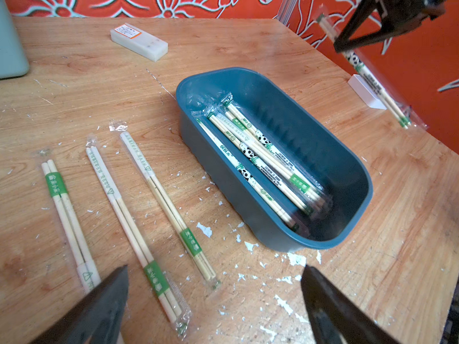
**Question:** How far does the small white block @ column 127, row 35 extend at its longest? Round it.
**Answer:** 10 centimetres

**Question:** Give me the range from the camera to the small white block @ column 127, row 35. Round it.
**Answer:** 37 centimetres

